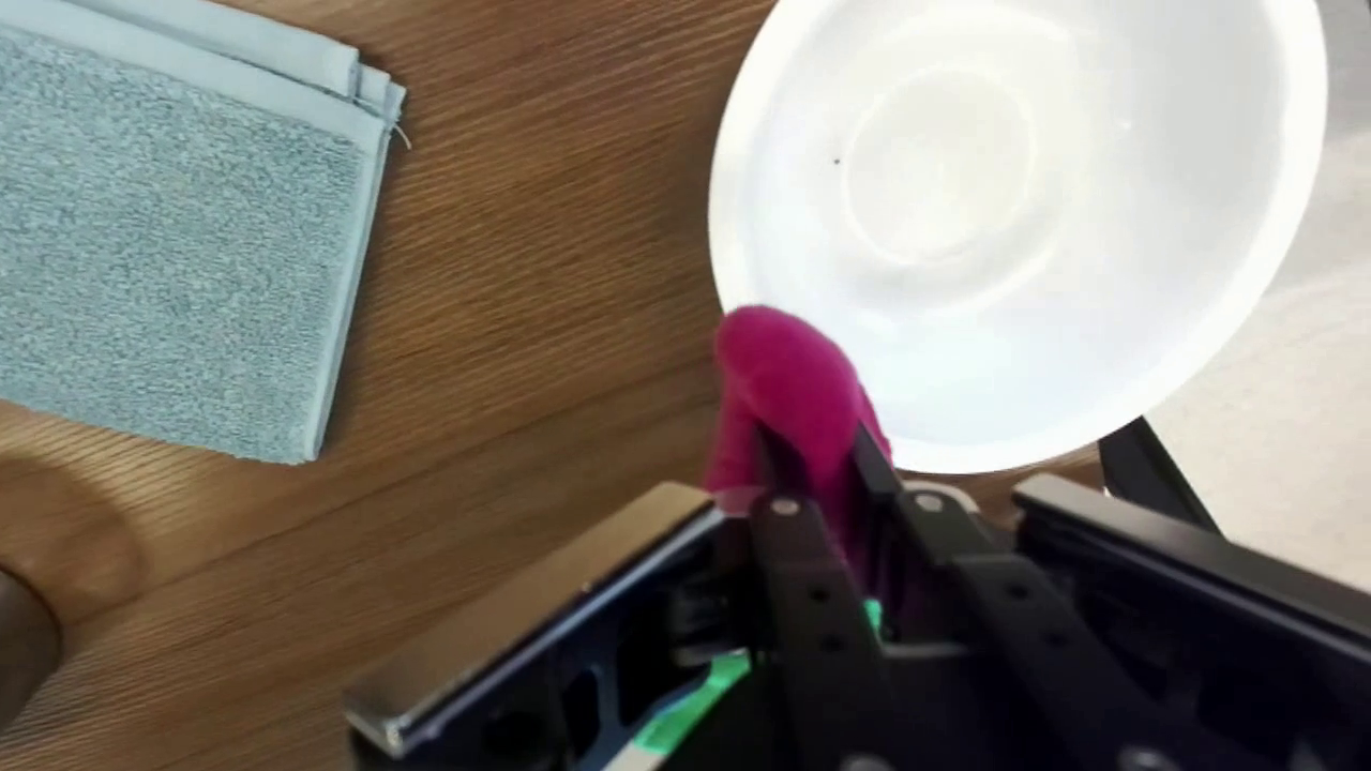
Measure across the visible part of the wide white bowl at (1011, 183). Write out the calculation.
Actual span ~ 20.8 cm
Opposite edges: (710, 236), (1293, 236)
Apparent span = 1293 - 710 = 583 px
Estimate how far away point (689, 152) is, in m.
0.320
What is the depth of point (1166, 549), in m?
0.114
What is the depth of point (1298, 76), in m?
0.257
